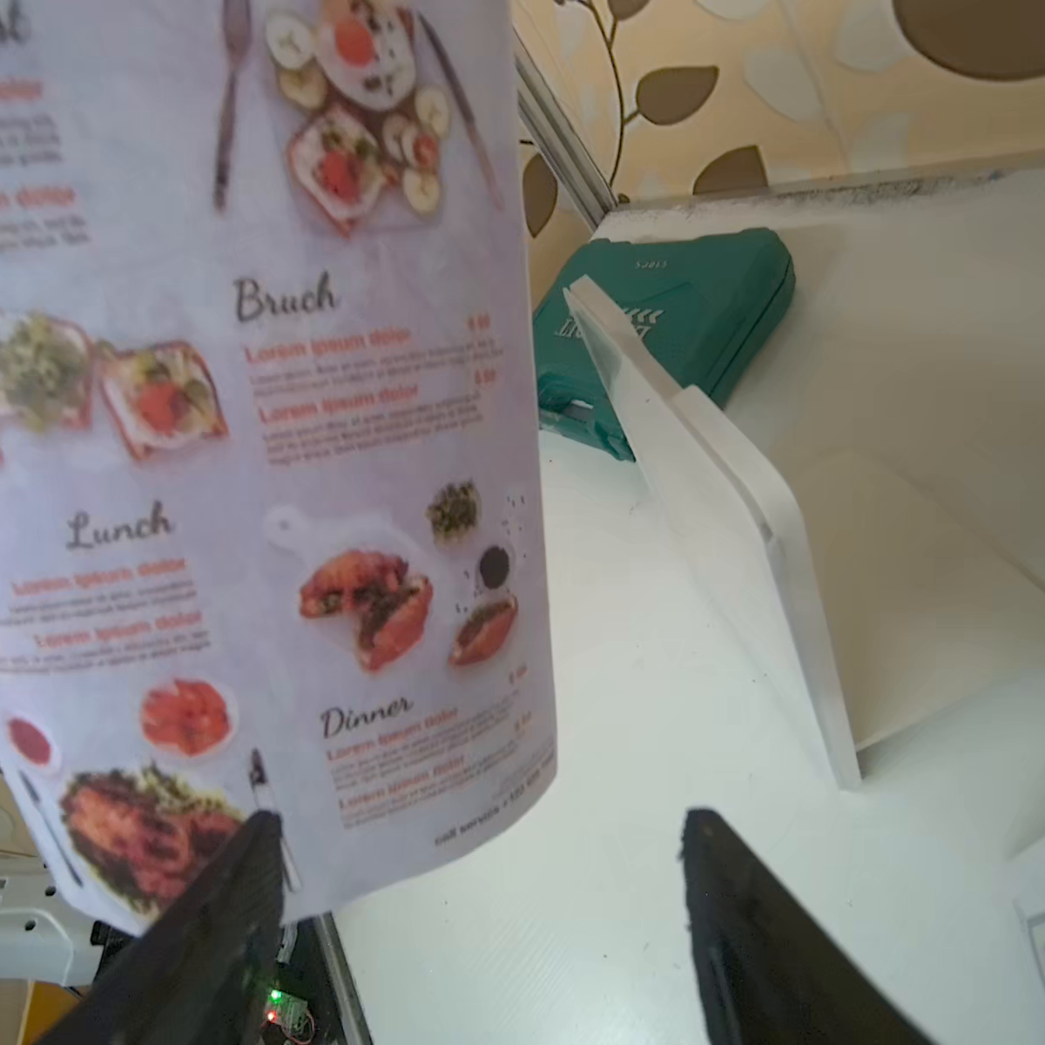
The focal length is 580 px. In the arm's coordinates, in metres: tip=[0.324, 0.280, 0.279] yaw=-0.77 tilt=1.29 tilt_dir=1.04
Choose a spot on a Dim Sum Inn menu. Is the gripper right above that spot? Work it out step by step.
Dim Sum Inn menu: at (128, 241)
Spot straight below the gripper: (882, 999)
Gap right in the image ~ -0.003 m
Gap up in the image ~ 0.063 m
Image right, in the arm's axes = (cos(yaw), sin(yaw)) = (cos(-0.77), sin(-0.77)) = (0.718, -0.696)
Image up, in the arm's axes = (-sin(yaw), cos(yaw)) = (0.696, 0.718)
Move = gap right * image right + gap up * image up = -0.003 * (0.718, -0.696) + 0.063 * (0.696, 0.718) = (0.042, 0.047) m
New position = tip + move = (0.324, 0.280) + (0.042, 0.047) = (0.366, 0.327) m
Length of the move = sqrt(0.042**2 + 0.047**2) = 0.063 m
Lined up (within 0.02 m)? 0.063 >= 0.02, so no
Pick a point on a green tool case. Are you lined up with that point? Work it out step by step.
Green tool case: at (703, 295)
Spot straight below the gripper: (882, 999)
Gap right in the image ~ 0.053 m (measured parallel to the ground, though from here the point appears left of the landing spot)
Gap up in the image ~ 0.396 m
Image right, in the arm's axes = (cos(yaw), sin(yaw)) = (cos(-0.77), sin(-0.77)) = (0.718, -0.696)
Image up, in the arm's axes = (-sin(yaw), cos(yaw)) = (0.696, 0.718)
Move = gap right * image right + gap up * image up = 0.053 * (0.718, -0.696) + 0.396 * (0.696, 0.718) = (0.314, 0.247) m
New position = tip + move = (0.324, 0.280) + (0.314, 0.247) = (0.638, 0.527) m
Length of the move = sqrt(0.314**2 + 0.247**2) = 0.400 m
Lined up (within 0.02 m)? 0.400 >= 0.02, so no
